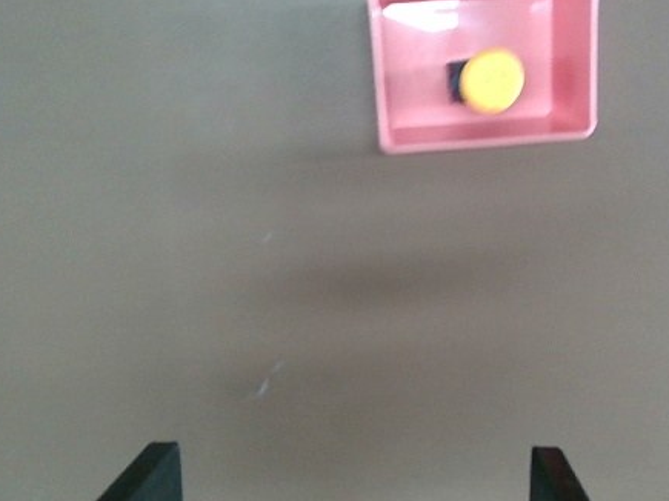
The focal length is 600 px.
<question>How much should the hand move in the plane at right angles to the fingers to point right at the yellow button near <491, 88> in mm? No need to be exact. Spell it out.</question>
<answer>Right by seventy-one millimetres / up by one hundred thirty-four millimetres</answer>
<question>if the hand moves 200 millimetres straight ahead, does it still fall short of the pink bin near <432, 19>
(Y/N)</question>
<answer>Y</answer>
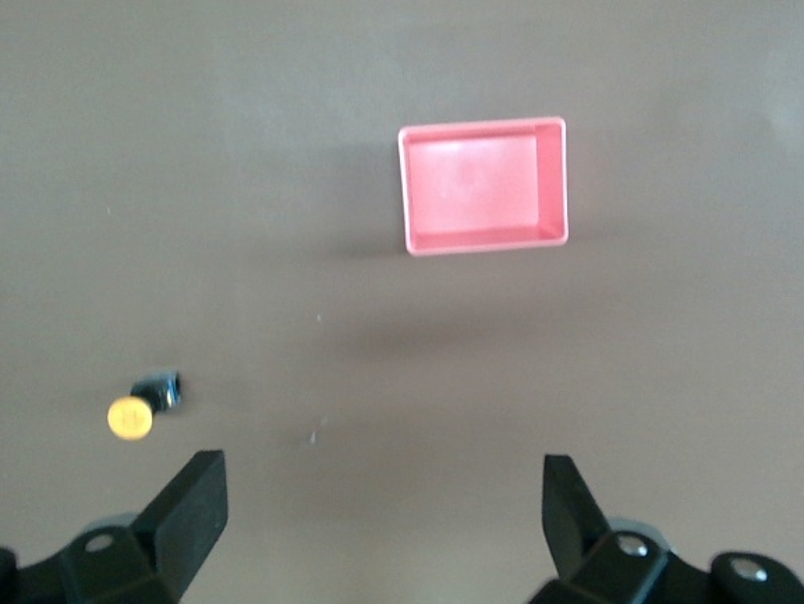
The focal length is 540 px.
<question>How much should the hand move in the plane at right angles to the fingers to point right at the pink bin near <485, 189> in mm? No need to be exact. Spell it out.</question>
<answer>Right by seventy-four millimetres / up by ninety-eight millimetres</answer>
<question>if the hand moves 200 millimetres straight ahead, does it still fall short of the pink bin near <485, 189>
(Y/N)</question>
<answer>Y</answer>
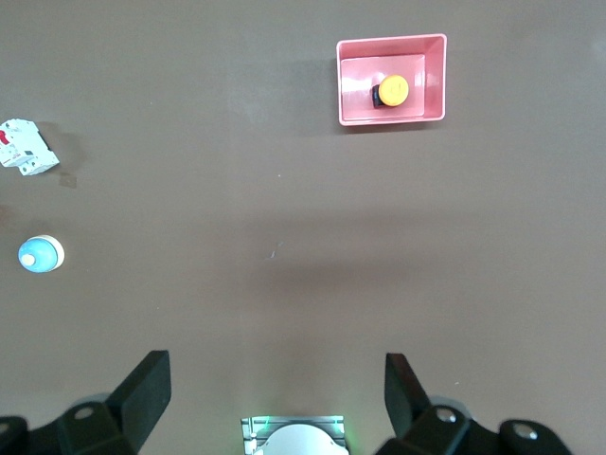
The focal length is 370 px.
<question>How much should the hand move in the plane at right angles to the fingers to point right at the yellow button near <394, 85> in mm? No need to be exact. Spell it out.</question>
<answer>Right by one hundred thirty-two millimetres / up by two hundred eleven millimetres</answer>
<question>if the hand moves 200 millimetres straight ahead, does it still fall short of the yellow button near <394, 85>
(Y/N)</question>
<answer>Y</answer>
